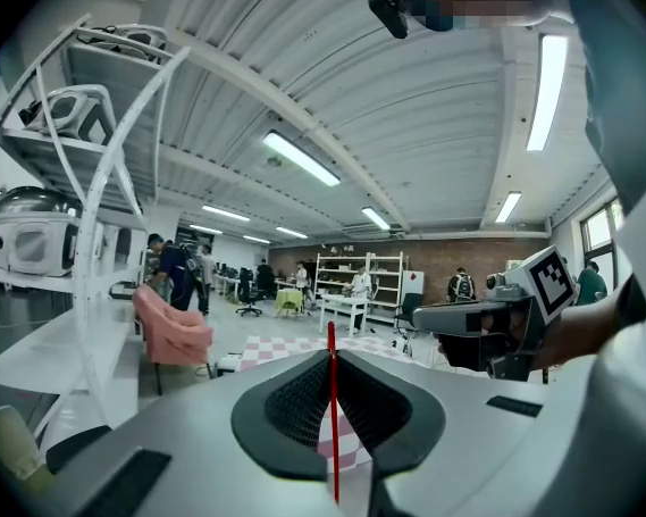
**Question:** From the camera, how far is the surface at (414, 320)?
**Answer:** 16.9 centimeters

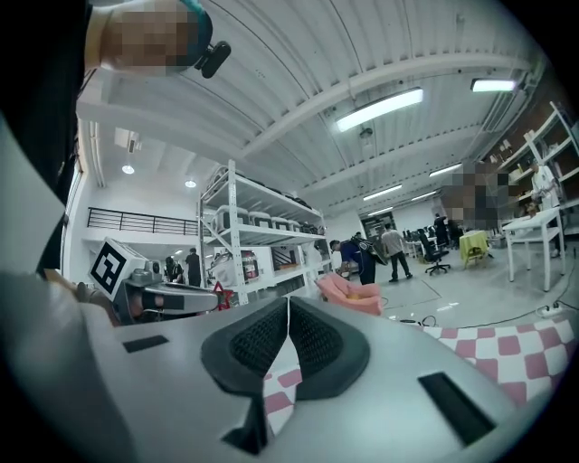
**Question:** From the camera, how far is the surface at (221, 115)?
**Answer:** 130.8 centimeters

